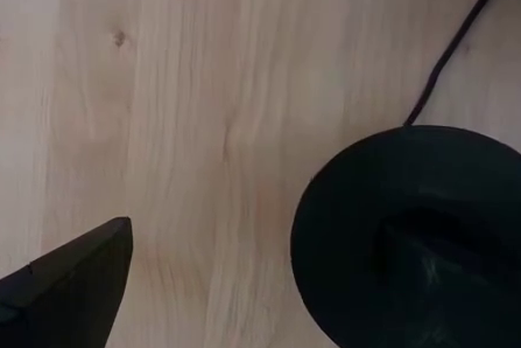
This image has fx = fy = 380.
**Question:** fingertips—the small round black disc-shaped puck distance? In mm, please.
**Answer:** 42 millimeters

